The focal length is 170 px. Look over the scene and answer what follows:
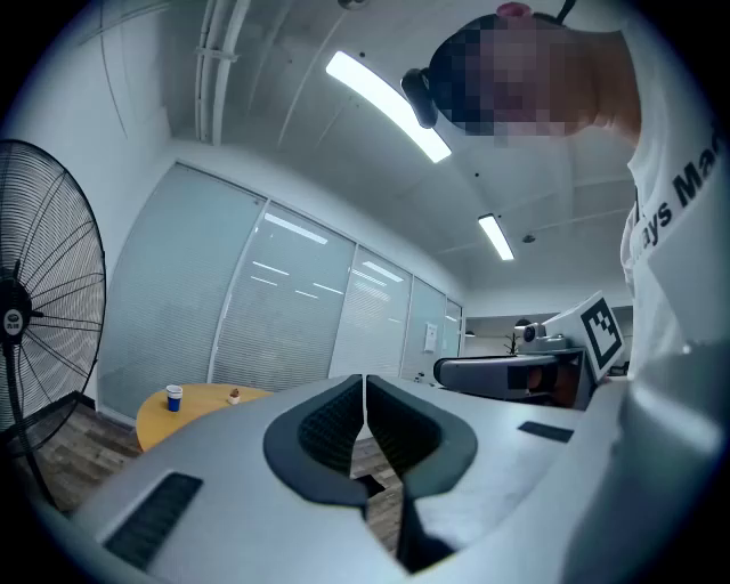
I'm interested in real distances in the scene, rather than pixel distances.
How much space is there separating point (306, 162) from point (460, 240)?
128.89 inches

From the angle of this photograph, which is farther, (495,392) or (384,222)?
(384,222)

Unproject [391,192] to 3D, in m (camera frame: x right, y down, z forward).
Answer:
(0.459, -1.717, 2.659)

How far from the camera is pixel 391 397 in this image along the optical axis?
8.2 cm

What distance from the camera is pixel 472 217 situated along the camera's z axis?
279.5 cm

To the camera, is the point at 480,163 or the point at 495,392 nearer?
the point at 495,392

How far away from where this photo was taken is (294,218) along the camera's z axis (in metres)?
1.70

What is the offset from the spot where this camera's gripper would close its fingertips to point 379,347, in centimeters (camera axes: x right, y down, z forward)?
(18.4, 66.4, 210.1)

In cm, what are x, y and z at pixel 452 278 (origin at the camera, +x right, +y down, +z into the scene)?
(202.6, -33.2, 373.0)

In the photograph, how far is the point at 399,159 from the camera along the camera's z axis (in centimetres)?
210.8

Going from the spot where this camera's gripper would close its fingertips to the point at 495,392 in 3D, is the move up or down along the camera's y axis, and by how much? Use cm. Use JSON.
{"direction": "down", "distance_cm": 2.3}

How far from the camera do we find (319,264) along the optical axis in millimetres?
1836

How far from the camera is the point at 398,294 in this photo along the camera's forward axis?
2538mm

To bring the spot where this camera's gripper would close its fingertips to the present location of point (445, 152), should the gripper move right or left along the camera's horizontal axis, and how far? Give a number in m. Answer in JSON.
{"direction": "right", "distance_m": 0.754}

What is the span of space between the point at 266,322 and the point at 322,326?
22.31 inches

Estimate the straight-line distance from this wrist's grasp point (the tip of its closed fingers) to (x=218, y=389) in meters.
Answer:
1.33

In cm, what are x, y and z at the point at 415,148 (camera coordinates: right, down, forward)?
(69.8, -197.9, 190.0)

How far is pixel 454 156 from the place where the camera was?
191.5cm

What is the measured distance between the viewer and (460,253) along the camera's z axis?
3.84 meters

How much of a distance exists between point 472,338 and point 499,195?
3.85 m

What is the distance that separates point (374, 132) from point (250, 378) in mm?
3141

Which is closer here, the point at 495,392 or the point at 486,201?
the point at 495,392

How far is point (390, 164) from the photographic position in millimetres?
2206

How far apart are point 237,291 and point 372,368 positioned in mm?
1757

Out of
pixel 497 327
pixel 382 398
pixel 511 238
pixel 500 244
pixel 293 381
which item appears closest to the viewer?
pixel 382 398

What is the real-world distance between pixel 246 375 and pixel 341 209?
2133 mm

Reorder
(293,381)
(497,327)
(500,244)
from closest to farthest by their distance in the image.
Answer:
(293,381), (500,244), (497,327)
